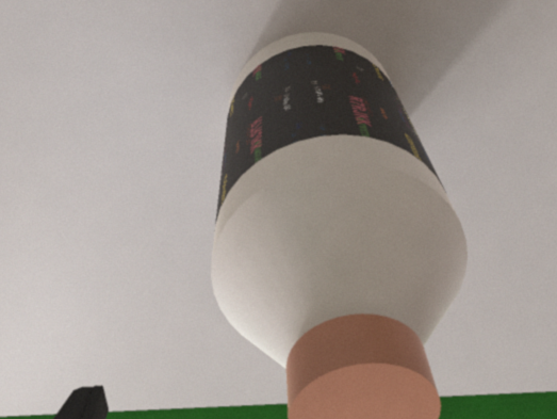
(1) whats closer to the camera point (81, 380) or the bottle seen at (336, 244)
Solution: The bottle seen at (336, 244)
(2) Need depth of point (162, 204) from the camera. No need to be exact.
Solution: Around 26 centimetres
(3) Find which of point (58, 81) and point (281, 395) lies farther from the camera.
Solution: Point (281, 395)
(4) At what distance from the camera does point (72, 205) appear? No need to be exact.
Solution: Around 25 centimetres
